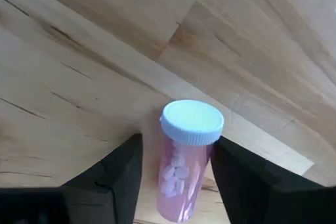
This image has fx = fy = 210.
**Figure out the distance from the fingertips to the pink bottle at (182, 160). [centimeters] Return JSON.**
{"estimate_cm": 2.0}

